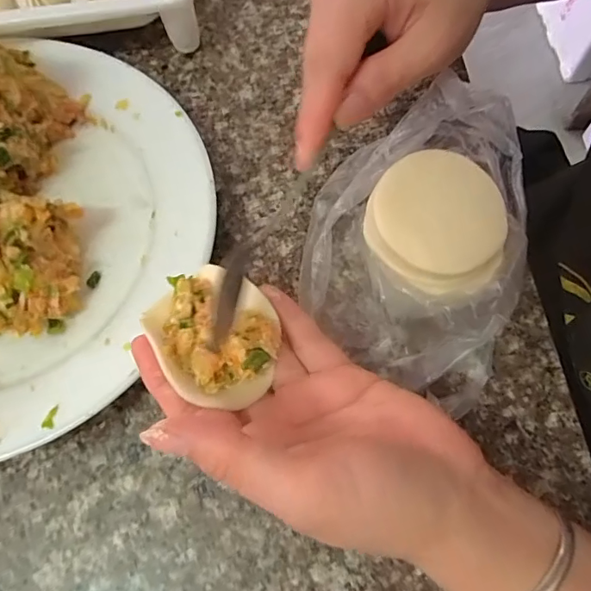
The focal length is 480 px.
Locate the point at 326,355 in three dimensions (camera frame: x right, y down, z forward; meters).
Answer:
(0.015, 0.027, 0.217)

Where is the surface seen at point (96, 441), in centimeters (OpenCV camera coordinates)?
(-10.0, 7.5, 25.8)

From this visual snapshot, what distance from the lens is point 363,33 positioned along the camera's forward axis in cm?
19.7

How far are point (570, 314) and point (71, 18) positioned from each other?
1.214 ft

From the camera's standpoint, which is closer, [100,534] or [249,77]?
[100,534]

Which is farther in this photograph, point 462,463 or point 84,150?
point 84,150

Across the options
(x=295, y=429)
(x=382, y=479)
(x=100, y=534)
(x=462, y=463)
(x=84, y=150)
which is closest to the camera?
(x=382, y=479)

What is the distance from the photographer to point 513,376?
25.5 cm

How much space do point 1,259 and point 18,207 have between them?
26 mm

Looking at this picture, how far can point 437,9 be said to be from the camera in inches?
8.00

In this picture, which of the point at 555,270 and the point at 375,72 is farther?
the point at 555,270

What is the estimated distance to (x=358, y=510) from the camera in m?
0.150

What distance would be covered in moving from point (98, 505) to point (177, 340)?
0.101m

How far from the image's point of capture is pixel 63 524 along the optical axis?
0.244 metres

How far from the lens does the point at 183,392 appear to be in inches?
8.01

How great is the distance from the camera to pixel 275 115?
319mm

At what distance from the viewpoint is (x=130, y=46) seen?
343mm

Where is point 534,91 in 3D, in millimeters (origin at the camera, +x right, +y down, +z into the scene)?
(635, -540, 1224)

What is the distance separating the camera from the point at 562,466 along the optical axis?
9.36 inches

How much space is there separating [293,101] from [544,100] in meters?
1.190

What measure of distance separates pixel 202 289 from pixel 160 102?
0.456 ft

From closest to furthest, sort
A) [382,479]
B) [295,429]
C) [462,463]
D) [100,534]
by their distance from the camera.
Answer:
1. [382,479]
2. [462,463]
3. [295,429]
4. [100,534]

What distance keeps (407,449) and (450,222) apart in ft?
0.376
